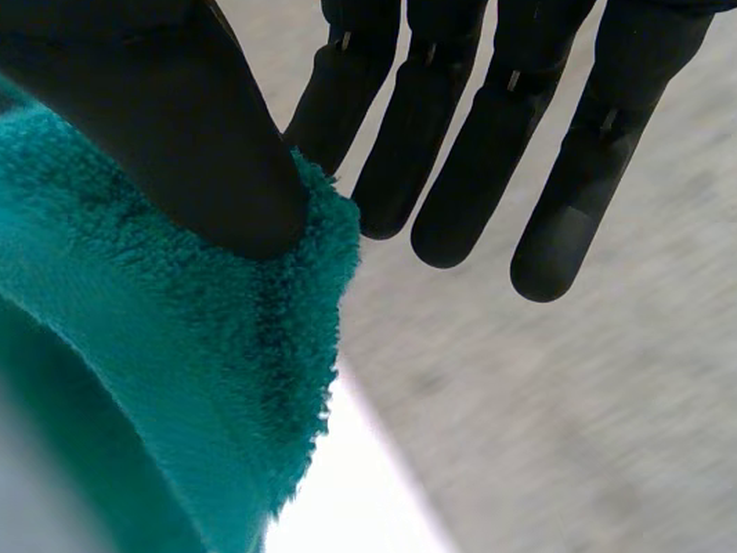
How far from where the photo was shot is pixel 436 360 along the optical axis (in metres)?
0.57

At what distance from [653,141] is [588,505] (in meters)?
0.35

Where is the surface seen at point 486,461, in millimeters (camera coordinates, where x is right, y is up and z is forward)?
(115, -181, 529)

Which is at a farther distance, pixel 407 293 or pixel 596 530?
pixel 407 293

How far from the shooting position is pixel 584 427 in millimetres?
505

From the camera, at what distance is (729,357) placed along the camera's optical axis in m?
0.47

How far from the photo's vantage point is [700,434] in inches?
18.51

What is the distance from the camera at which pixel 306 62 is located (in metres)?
0.70

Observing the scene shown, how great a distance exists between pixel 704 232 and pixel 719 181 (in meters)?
0.05

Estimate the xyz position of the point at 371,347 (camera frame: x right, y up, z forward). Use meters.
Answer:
(0.003, -0.078, 0.594)

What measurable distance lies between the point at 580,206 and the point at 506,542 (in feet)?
1.58

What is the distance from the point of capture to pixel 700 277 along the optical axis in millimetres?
497

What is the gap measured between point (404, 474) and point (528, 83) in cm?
47.8

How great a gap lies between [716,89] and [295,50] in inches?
19.09

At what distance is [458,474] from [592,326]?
0.20 meters

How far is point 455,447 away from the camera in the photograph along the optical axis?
0.54 metres

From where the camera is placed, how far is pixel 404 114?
13.1 cm

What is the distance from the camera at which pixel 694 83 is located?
0.53m

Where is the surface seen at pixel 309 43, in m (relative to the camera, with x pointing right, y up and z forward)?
(-0.077, 0.300, 0.705)
